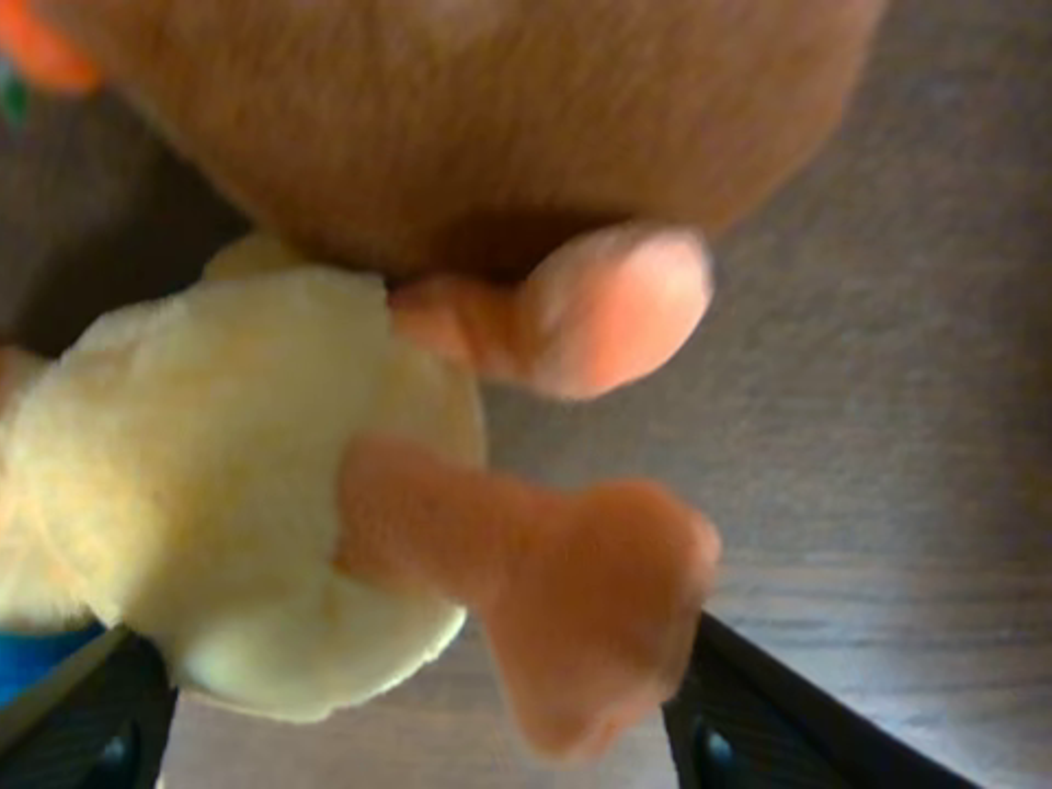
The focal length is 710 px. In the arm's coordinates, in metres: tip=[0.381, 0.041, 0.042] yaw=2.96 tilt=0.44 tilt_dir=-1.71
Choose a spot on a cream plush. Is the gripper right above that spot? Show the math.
Cream plush: at (209, 483)
Spot straight below the gripper: (423, 550)
Offset right in the image ≈ -0.029 m
Offset up in the image ≈ 0.021 m
Image right, in the arm's axes = (cos(yaw), sin(yaw)) = (cos(2.96), sin(2.96)) = (-0.984, 0.181)
Image up, in the arm's axes = (-sin(yaw), cos(yaw)) = (-0.181, -0.984)
Move = offset right · image right + offset up · image up = -0.029 · (-0.984, 0.181) + 0.021 · (-0.181, -0.984) = (0.025, -0.026) m
Target = tip + move = (0.381, 0.041) + (0.025, -0.026) = (0.406, 0.015) m
Length of the move = √(0.025² + (-0.026)²) = 0.036 m
Lined up (within 0.02 m)? 0.036 ≥ 0.02, so no
